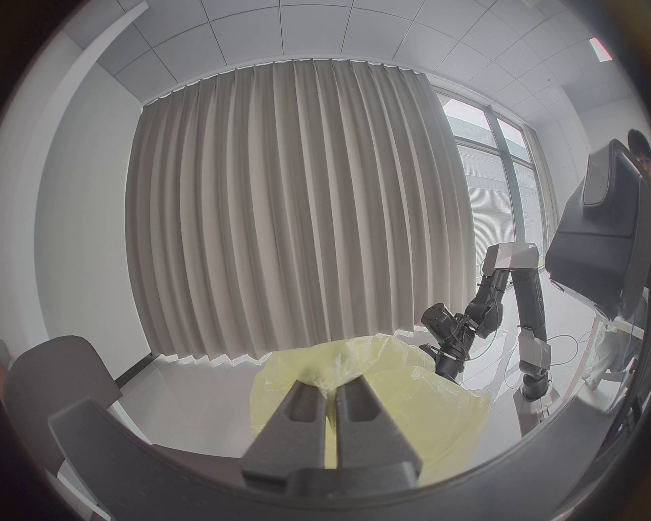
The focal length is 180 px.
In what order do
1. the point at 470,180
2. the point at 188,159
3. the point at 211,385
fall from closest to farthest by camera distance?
the point at 211,385 < the point at 188,159 < the point at 470,180

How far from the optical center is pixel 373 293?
1433 millimetres

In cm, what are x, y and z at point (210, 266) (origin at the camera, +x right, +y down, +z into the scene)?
(-92.9, 3.4, 125.6)

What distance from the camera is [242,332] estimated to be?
4.432 feet

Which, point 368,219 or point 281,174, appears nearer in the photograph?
point 281,174

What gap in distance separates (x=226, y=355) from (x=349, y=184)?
183.8 cm

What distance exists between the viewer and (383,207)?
1321 mm

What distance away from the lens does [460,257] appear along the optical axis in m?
1.429

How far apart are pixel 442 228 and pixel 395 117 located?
112.8cm

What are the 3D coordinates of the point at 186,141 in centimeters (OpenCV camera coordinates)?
(-124.6, -108.1, 111.2)

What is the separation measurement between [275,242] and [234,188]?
1.790 ft

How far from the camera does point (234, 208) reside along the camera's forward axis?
48.48 inches

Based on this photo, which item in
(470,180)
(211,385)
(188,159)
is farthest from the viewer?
(470,180)

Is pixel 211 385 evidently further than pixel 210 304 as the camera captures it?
No

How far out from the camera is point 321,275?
1353mm

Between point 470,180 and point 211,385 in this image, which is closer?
point 211,385

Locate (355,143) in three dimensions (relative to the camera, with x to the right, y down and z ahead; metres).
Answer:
(0.250, -0.986, 1.285)

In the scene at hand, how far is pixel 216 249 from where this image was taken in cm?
128.6

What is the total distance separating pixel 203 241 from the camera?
48.34 inches

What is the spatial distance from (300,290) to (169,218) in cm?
129.8

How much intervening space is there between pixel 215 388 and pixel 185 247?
1.124 metres

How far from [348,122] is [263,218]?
1.065 metres

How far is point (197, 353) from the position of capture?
4.239 feet
